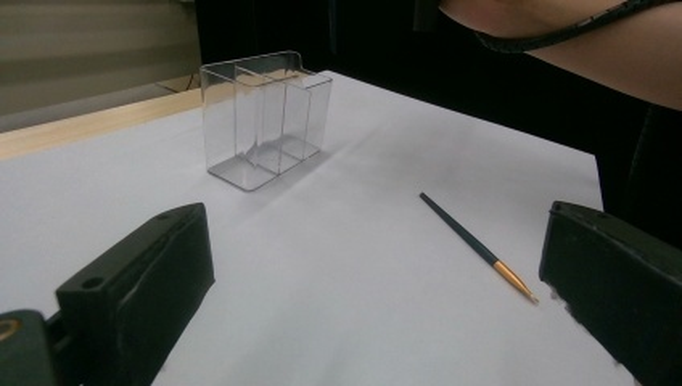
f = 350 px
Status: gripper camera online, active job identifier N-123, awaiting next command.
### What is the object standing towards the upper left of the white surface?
It is a clear plastic holder divided into compartments.

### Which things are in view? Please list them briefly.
Clear divided holder, thin brush, white table, gripper fingers, person's arm

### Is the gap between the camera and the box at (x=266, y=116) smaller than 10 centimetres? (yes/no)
no

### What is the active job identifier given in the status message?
N-123

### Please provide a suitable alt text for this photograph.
A view between two dark gripper fingers of a white tabletop holding a transparent organiser and a slender brush.

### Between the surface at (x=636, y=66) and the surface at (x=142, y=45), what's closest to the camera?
surface at (x=636, y=66)

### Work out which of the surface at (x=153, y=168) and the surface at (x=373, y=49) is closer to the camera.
surface at (x=153, y=168)

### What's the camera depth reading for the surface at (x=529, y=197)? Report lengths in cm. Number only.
40

